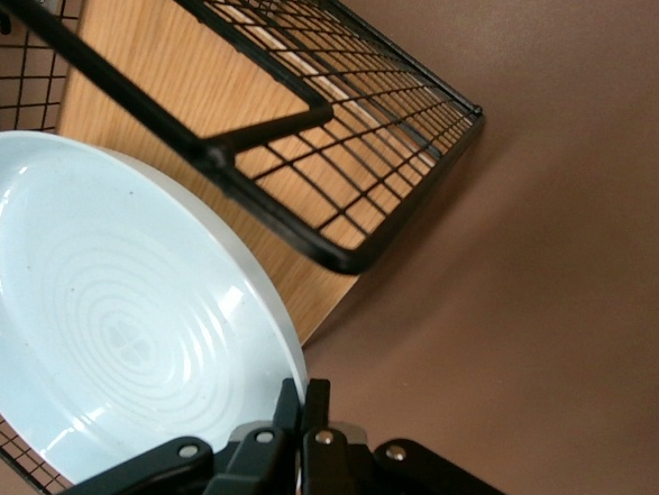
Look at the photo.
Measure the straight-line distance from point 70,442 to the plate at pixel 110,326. around 7.2 centimeters
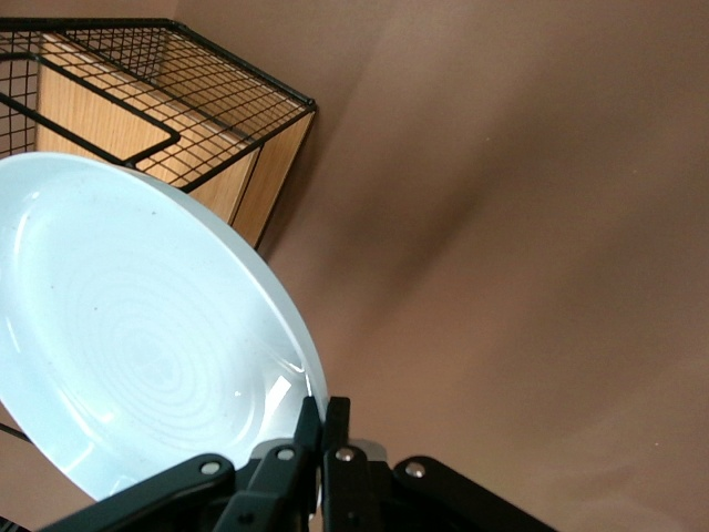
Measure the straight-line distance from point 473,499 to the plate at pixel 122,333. around 16.2 centimeters
